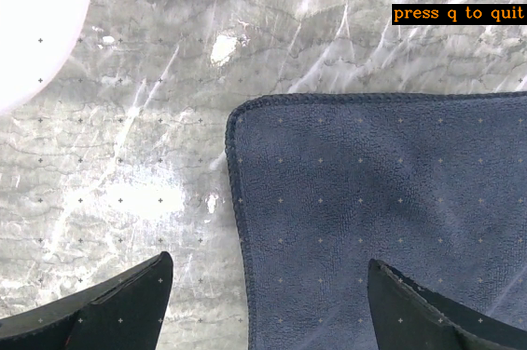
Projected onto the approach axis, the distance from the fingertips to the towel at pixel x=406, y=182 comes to 5.9 centimetres.
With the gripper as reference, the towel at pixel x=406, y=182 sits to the right.
